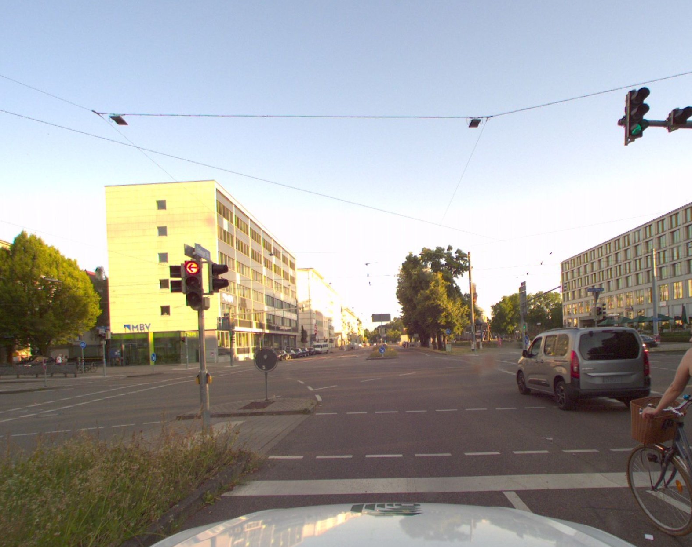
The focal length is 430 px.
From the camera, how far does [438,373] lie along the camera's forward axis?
63.8ft

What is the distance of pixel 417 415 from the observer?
878 centimetres

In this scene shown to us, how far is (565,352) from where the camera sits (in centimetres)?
887

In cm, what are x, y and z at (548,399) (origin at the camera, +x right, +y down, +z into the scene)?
(537, 323, 1048)

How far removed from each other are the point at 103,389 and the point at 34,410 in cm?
611

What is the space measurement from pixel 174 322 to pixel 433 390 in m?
48.3

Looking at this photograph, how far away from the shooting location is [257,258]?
74315mm

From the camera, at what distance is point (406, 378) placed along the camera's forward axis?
17524 millimetres

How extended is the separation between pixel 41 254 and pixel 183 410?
164 feet

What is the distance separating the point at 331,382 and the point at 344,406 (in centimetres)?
666

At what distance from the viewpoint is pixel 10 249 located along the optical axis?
50627 mm

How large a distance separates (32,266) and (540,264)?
5213cm

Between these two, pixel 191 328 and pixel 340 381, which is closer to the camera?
pixel 340 381

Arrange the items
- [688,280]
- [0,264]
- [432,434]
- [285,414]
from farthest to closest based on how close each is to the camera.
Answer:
[688,280] > [0,264] > [285,414] > [432,434]

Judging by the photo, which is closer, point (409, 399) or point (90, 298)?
point (409, 399)

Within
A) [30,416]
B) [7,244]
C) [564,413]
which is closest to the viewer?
[564,413]

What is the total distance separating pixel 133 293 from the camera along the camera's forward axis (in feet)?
184

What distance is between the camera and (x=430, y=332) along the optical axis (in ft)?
239

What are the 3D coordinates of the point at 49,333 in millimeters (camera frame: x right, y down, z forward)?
(-31628, 6658, 48338)

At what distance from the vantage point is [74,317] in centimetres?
5213

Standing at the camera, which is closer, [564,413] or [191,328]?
[564,413]

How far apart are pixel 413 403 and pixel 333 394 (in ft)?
11.2

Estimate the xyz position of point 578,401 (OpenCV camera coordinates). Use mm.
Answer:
(4861, 2598, 8219)
